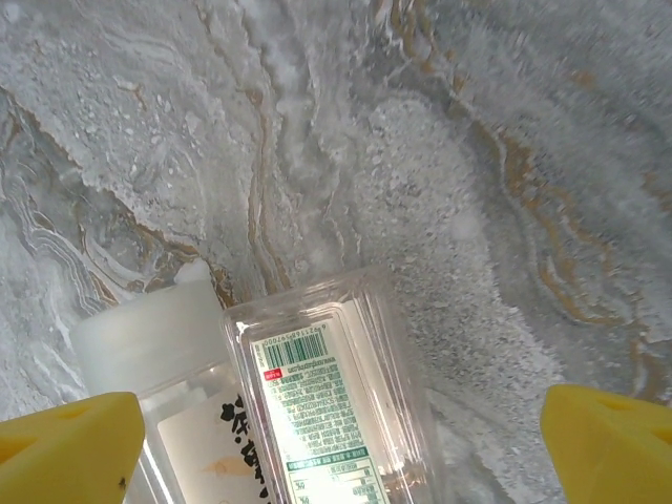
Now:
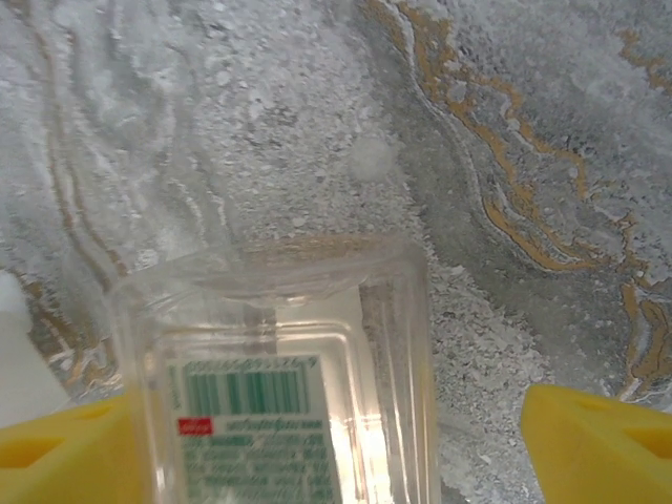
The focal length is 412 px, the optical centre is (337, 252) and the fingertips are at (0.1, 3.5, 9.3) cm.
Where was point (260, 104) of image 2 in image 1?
[398, 180]
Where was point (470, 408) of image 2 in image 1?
[509, 410]
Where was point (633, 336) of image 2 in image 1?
[634, 377]
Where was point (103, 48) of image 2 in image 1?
[302, 130]
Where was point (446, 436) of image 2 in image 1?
[489, 428]
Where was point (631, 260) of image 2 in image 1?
[637, 323]
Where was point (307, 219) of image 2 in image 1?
[415, 259]
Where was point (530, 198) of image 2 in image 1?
[570, 270]
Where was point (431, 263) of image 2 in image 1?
[495, 301]
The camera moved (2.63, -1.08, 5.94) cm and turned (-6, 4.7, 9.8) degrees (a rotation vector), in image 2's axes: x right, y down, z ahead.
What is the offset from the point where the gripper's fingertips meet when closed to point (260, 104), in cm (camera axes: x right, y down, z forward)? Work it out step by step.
In image 1: (398, 180)
Lens distortion: small
Without the rotation = (398, 180) rotated by (6, -4.7, -9.8) degrees = (348, 129)
Parallax in x = 348 - 260 = 88 px
Pixels from centre = 348 - 337 = 11 px
Depth = (focal length · move right - pixels from centre · move ahead) / parallax = (412 · 2.63 - 11 · 5.94) / 88 = (1083.56 - 65.34) / 88 = 1018.22 / 88 = 11.6 cm
Right of the camera = (x - centre x) · depth / focal length = (260 - 337) · 11.6 / 412 = -2.2 cm
Down from the camera = (y - centre y) · depth / focal length = (104 - 252) · 11.6 / 412 = -4.2 cm
Offset = (right, down, depth) - fingertips = (-2.2, -4.2, 11.6) - (0.1, 3.5, 9.3) = (-2.3, -7.7, 2.3) cm
If I closed now, would that point be between the fingertips? no
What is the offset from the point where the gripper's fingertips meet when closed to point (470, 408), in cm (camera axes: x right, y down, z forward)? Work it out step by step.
In image 1: (509, 410)
Lens distortion: small
Without the rotation = (509, 410) rotated by (6, -4.7, -9.8) degrees = (485, 332)
Parallax in y = 332 - 408 = -76 px
Pixels from centre = 332 - 252 = 80 px
Depth = (focal length · move down - pixels from centre · move ahead) / parallax = (412 · (-1.08) - 80 · 5.94) / (-76) = (-444.96 - 475.2) / (-76) = -920.16 / (-76) = 12.1 cm
Right of the camera = (x - centre x) · depth / focal length = (470 - 337) · 12.1 / 412 = 3.9 cm
Down from the camera = (y - centre y) · depth / focal length = (408 - 252) · 12.1 / 412 = 4.6 cm
Offset = (right, down, depth) - fingertips = (3.9, 4.6, 12.1) - (0.1, 3.5, 9.3) = (3.8, 1.1, 2.8) cm
If I closed now, would that point be between the fingertips? no
